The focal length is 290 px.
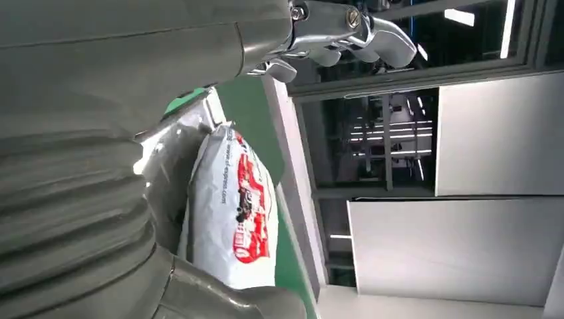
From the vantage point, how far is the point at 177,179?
377 millimetres

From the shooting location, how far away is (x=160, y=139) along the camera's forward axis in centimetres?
34.9

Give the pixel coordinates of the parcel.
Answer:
(236, 207)

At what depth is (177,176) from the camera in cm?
37.7
